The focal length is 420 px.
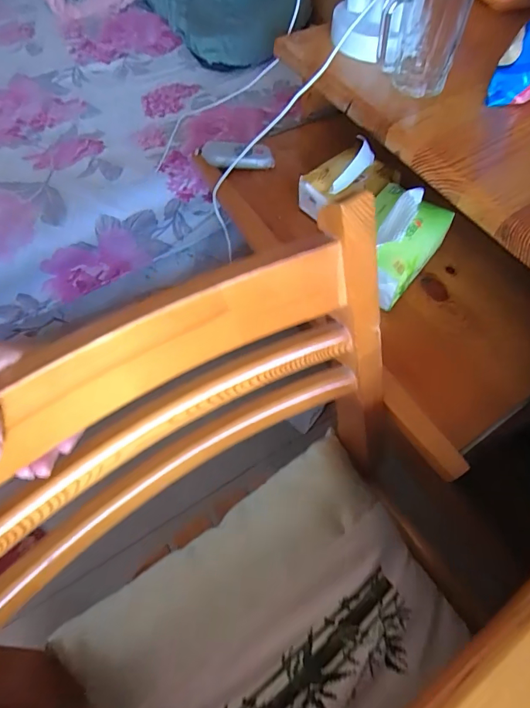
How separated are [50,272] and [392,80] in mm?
664

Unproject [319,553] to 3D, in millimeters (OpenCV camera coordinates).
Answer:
(61, 214, 466)

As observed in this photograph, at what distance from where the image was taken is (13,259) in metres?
0.788

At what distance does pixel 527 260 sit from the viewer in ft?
1.286

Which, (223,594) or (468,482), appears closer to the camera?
(223,594)

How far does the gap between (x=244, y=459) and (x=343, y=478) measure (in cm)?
63.3

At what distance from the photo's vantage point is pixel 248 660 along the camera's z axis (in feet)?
1.387

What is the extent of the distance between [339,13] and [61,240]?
1.932ft

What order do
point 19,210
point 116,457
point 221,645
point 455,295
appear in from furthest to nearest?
point 19,210 > point 455,295 > point 221,645 > point 116,457

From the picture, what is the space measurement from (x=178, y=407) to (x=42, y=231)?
24.39 inches

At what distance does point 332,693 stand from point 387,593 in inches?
4.06

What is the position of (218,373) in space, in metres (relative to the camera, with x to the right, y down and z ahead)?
(-0.036, 0.015, 0.348)

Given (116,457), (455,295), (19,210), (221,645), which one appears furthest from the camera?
(19,210)

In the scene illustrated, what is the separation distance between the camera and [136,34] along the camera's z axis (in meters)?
1.075

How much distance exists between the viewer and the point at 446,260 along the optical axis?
21.46 inches

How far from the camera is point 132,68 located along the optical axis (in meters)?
1.020

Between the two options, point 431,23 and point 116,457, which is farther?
point 431,23

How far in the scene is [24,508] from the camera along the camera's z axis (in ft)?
1.034

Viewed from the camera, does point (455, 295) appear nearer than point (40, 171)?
Yes

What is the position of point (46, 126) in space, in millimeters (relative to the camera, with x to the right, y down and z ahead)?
(-458, -482, 900)

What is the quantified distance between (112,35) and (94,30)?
0.053 m

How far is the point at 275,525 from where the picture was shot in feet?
1.587

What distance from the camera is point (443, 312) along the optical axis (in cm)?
50.1
